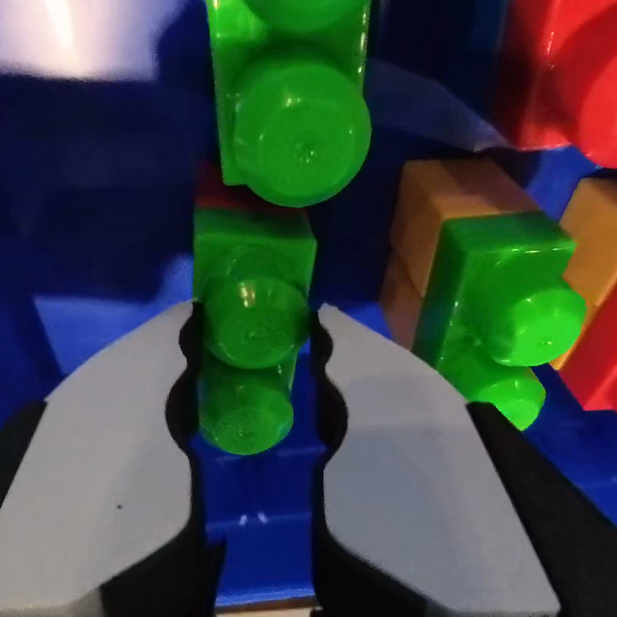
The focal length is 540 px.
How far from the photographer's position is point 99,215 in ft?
0.613

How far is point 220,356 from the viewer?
129 millimetres

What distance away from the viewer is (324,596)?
7.4 centimetres

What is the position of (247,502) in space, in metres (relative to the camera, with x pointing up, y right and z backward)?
(-0.072, -0.023, -0.192)

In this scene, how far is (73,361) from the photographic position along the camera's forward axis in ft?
0.733

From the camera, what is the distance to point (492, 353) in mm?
152

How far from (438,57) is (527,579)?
0.155m

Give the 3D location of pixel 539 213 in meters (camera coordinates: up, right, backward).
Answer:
(0.027, 0.067, -0.168)

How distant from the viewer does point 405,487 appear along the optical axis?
7.7 cm

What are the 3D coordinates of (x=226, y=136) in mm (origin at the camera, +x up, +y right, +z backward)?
(36, -18, -119)

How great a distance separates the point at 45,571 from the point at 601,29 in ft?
0.443

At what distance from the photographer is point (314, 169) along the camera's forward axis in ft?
0.349

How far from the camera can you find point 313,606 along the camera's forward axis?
11.30 inches

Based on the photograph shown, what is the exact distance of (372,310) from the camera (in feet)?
0.770
